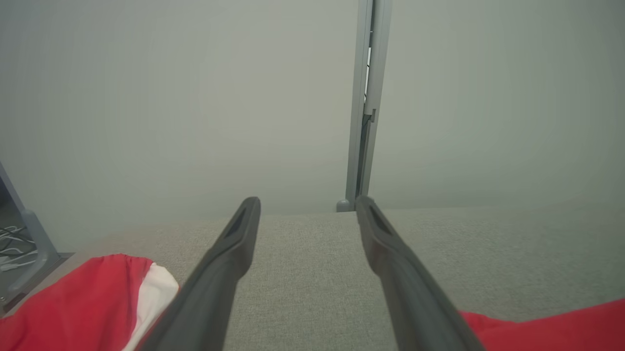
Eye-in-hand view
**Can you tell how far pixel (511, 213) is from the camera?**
42.0 cm

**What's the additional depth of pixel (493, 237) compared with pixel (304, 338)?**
13.4 cm

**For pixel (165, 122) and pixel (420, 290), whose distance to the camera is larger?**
Pixel (165, 122)

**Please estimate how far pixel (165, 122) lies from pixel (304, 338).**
57.6 cm

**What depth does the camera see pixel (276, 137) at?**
62.1 cm

